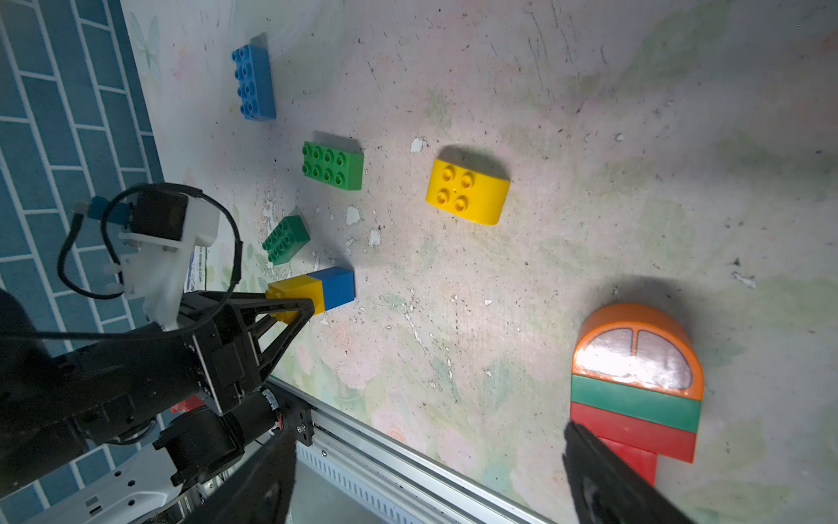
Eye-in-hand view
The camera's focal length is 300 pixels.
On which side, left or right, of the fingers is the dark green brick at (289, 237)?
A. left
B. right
A.

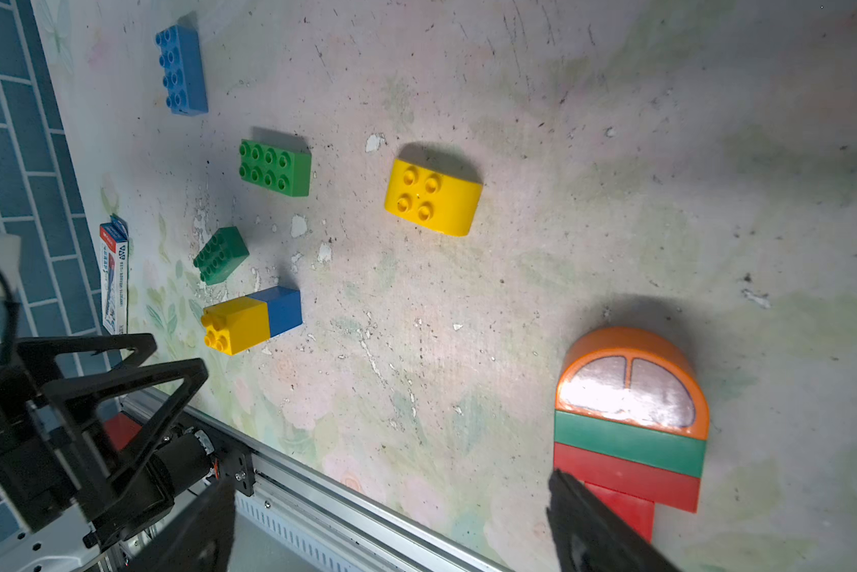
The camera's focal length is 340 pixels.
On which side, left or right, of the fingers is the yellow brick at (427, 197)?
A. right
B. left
A.

